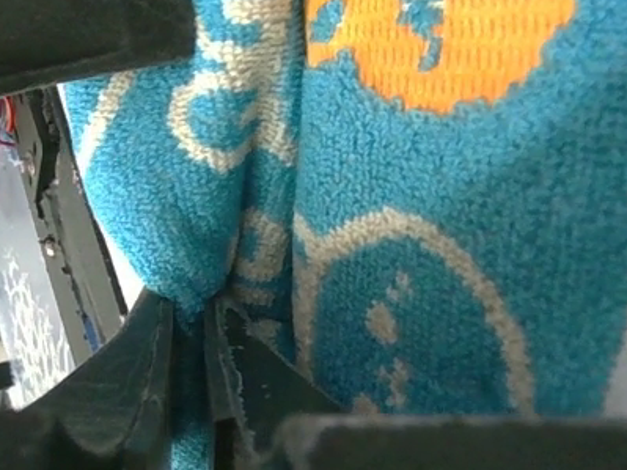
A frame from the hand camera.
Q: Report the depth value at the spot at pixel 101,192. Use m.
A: Somewhere near 0.122 metres.
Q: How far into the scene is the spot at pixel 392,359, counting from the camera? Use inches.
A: 4.1 inches.
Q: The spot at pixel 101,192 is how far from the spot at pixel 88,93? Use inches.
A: Around 0.7 inches, point to point.
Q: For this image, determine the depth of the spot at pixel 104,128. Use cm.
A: Roughly 12.0 centimetres from the viewpoint.
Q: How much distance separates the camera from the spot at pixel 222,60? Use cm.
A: About 11.2 centimetres from the camera.
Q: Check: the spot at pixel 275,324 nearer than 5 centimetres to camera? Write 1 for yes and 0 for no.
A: 0
